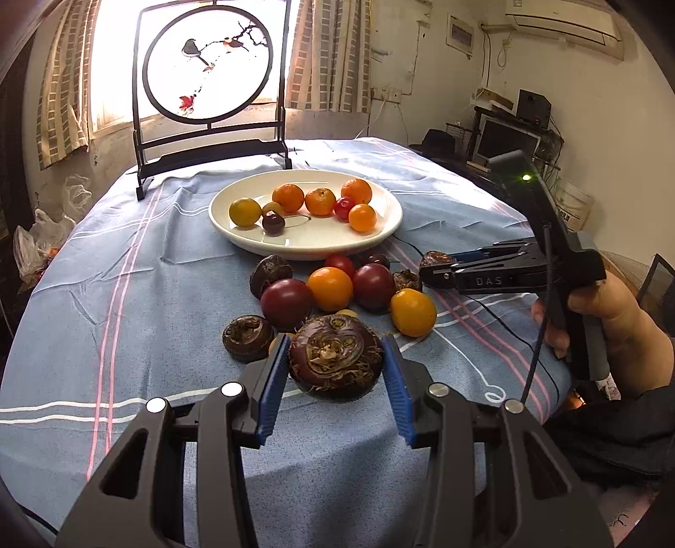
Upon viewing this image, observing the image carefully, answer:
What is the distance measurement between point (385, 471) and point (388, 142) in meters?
0.96

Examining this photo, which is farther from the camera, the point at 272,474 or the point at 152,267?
the point at 152,267

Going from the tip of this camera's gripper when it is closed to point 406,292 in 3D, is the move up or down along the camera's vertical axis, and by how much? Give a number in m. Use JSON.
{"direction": "up", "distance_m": 0.022}

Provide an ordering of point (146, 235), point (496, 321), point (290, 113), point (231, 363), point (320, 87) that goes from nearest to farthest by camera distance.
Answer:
point (231, 363)
point (496, 321)
point (146, 235)
point (320, 87)
point (290, 113)

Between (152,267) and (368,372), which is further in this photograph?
(152,267)

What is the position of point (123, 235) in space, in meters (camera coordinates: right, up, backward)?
(-0.319, 0.063, -0.292)

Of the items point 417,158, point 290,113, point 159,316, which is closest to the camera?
point 159,316

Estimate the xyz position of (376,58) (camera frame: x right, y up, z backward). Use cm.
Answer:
(23.2, 119.8, -103.5)

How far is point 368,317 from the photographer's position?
0.22m

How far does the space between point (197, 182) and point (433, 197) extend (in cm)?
47.5

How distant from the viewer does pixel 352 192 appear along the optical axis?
34.9 cm

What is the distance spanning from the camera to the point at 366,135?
4.208ft

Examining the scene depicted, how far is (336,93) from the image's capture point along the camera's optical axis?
0.98 metres

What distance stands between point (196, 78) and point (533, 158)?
4.940 ft

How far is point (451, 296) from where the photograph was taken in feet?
0.80

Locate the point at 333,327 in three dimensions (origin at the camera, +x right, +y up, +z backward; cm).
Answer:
(-0.1, -2.2, -11.2)

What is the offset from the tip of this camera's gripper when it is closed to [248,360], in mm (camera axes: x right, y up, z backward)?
(-62, -26, -43)

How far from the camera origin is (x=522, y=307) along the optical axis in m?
0.23

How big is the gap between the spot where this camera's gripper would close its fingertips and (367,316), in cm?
9.6

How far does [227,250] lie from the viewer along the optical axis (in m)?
0.28

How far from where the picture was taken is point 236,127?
488 millimetres

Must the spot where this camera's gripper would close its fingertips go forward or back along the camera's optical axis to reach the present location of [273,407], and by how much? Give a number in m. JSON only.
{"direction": "back", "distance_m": 0.051}

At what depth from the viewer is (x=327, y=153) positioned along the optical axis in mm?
686

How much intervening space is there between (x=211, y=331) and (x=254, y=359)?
1.94 inches

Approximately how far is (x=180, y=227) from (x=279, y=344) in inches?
11.68

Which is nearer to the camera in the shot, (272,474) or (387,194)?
(272,474)

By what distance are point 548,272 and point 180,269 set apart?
0.33m
